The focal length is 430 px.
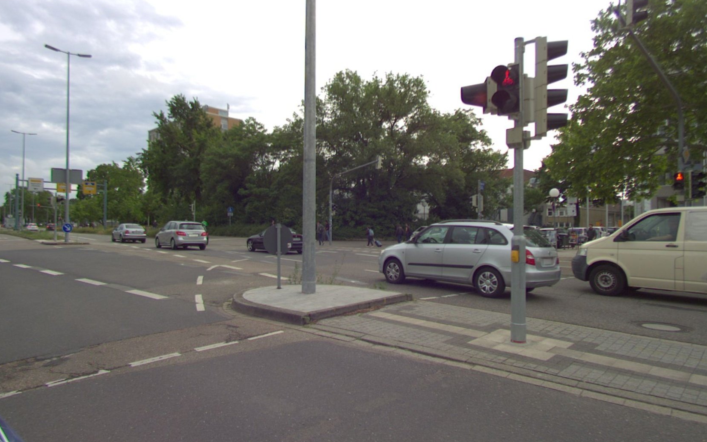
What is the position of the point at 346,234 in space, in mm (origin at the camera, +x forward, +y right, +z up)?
(38863, -741, -1196)

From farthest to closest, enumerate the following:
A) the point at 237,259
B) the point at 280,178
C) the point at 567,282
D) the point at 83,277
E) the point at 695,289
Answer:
the point at 280,178 → the point at 237,259 → the point at 83,277 → the point at 695,289 → the point at 567,282

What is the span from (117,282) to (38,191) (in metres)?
59.2

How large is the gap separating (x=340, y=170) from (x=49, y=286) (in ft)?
98.6

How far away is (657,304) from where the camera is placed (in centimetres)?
902

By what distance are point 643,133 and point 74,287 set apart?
23.5m

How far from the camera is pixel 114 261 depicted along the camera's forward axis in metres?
15.8

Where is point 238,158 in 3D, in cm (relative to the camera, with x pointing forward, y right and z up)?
(4285, -1171, 622)

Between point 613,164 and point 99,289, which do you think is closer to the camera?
point 99,289

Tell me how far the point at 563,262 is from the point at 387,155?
3184cm

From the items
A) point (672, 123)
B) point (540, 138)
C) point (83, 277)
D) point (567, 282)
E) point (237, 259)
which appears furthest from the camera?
point (672, 123)

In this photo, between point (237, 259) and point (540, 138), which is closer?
point (540, 138)

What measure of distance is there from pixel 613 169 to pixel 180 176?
48.5 m

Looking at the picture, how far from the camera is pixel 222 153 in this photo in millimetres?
42924

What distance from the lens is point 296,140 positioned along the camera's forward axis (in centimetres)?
4694

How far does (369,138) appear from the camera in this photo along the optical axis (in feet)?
126

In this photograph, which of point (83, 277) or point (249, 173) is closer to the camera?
point (83, 277)

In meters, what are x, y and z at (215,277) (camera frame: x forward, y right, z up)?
(11.47, -3.77, -1.49)

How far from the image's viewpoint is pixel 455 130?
1776 inches

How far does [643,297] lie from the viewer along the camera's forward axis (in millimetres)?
9002

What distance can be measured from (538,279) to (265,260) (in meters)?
12.3

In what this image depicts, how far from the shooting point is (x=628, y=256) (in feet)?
30.5

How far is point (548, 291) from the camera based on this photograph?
7738 mm
